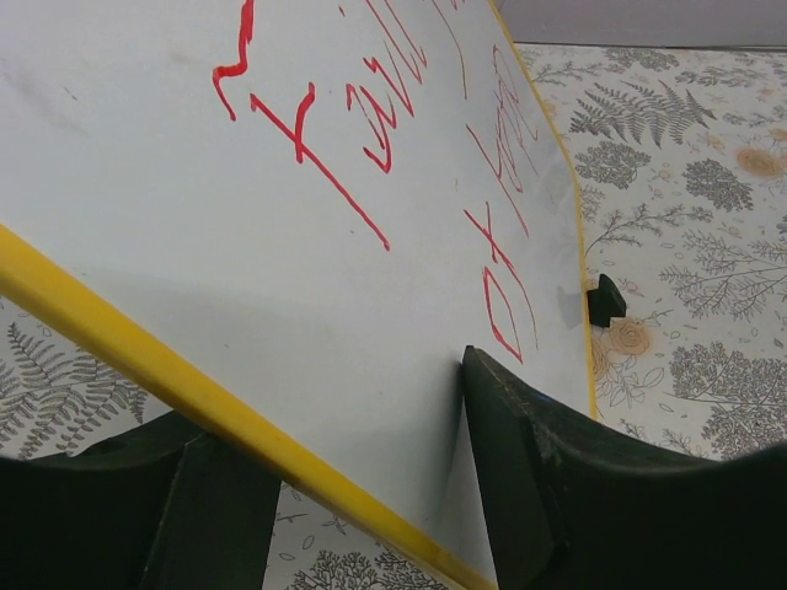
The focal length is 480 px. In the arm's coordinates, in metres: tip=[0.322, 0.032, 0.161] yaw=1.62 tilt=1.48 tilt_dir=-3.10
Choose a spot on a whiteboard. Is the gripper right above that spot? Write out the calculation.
Whiteboard: at (321, 193)
Spot straight below the gripper: (379, 357)
Error right in the image ≈ -0.016 m
Error up in the image ≈ 0.018 m
Image right, in the arm's axes = (cos(yaw), sin(yaw)) = (cos(1.62), sin(1.62)) = (-0.049, 0.999)
Image up, in the arm's axes = (-sin(yaw), cos(yaw)) = (-0.999, -0.049)
Move = error right × image right + error up × image up = -0.016 × (-0.049, 0.999) + 0.018 × (-0.999, -0.049) = (-0.017, -0.017) m
Goal = tip + move = (0.322, 0.032) + (-0.017, -0.017) = (0.305, 0.015) m
Distance to move = √((-0.017)² + (-0.017)²) = 0.024 m
Lined up (within 0.02 m)? 0.024 ≥ 0.02, so no
